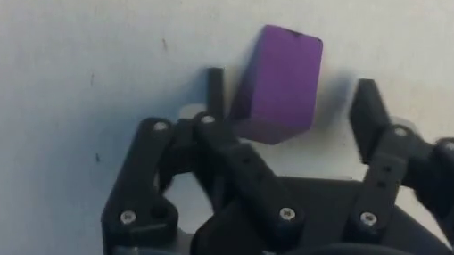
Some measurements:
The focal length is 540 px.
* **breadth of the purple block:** 3.3 cm
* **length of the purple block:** 5.3 cm
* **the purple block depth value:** 22.4 cm
